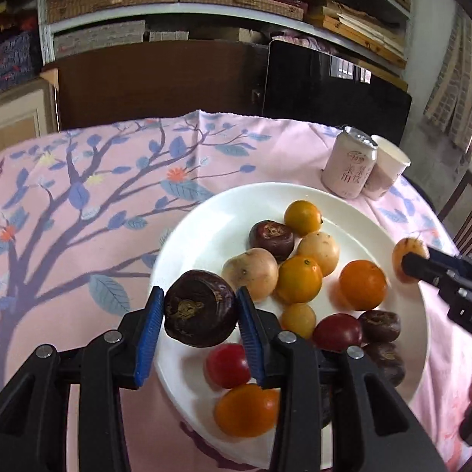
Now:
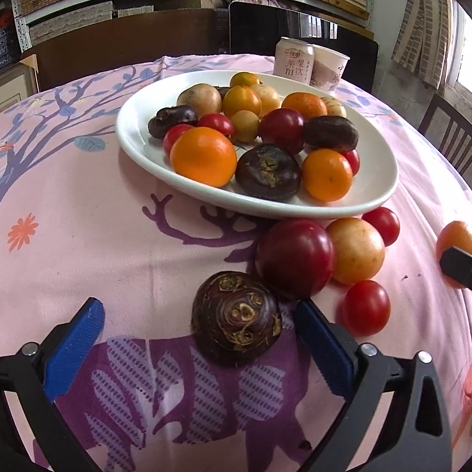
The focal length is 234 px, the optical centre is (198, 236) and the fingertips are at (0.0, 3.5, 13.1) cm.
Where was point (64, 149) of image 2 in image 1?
[76, 293]
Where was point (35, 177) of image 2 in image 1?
[47, 328]
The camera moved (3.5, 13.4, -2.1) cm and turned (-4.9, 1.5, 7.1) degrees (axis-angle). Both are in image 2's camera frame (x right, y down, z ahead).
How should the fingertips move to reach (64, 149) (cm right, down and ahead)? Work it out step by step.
Same point in image 1: (76, 293)
Lens distortion: too large to triangulate
Estimated depth ≈ 19.9 cm
Right of the camera ≈ -13.9 cm
Down from the camera ≈ -9.0 cm
Offset = (right, down, depth) − fingertips = (-13.9, -9.0, 19.9) − (0.0, 3.5, 13.1) = (-13.9, -12.5, 6.8) cm
Would closing now pinch that exact spot? no
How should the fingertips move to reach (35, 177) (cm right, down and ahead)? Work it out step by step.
Same point in image 1: (47, 328)
Lens distortion: too large to triangulate
Estimated depth ≈ 17.7 cm
Right of the camera ≈ -15.5 cm
Down from the camera ≈ -5.6 cm
Offset = (right, down, depth) − fingertips = (-15.5, -5.6, 17.7) − (0.0, 3.5, 13.1) = (-15.5, -9.1, 4.6) cm
Would closing now pinch that exact spot? no
